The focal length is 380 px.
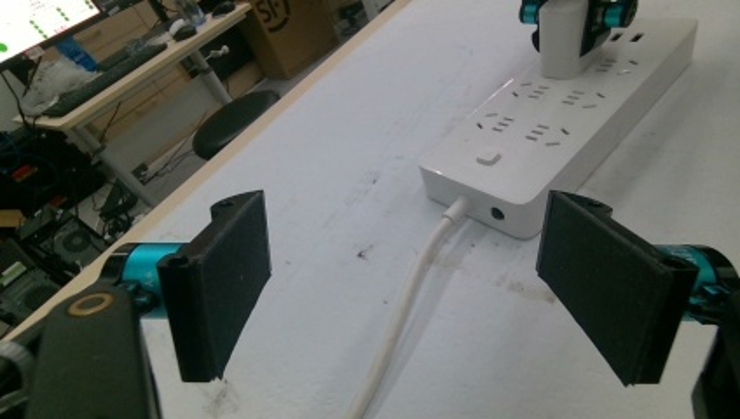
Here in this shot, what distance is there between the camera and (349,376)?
0.657 feet

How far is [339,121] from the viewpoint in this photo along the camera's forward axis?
1.341ft

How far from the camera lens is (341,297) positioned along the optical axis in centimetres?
23.9

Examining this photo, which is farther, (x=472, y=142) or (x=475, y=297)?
(x=472, y=142)

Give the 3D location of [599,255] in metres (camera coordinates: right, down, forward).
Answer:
(0.050, 0.010, 0.081)

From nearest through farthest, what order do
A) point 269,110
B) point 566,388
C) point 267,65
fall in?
point 566,388 < point 269,110 < point 267,65

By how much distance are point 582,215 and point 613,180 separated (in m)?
0.175

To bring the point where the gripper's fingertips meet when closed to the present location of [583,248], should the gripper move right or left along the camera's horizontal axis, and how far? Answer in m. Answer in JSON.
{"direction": "right", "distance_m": 0.040}

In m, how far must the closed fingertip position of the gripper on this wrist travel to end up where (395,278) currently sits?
0.127

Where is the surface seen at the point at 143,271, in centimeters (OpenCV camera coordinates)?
(-4.6, 1.3, 7.6)

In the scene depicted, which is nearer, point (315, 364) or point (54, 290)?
point (315, 364)

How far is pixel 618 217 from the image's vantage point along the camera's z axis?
0.212 metres

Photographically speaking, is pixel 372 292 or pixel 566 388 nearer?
pixel 566 388

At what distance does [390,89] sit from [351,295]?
26.4 cm

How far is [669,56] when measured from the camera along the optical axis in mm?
253

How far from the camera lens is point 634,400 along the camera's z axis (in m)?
0.151

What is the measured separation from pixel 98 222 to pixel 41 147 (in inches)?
24.39

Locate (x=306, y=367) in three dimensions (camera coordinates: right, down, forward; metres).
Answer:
(-0.036, 0.089, 0.213)

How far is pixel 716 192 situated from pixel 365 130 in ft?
0.875

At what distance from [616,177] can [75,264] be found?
165.8cm

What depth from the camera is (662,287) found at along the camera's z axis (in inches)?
2.53

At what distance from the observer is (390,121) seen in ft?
1.220

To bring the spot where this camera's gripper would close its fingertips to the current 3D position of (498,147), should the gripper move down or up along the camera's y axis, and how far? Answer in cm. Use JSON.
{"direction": "up", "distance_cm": 4.7}

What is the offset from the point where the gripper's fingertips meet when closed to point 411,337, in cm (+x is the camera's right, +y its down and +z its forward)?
(1.2, 6.2, 9.0)

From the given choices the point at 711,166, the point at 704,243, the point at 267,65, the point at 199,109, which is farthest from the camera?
the point at 267,65

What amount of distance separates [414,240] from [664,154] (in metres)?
0.162

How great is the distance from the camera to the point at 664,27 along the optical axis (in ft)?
0.898
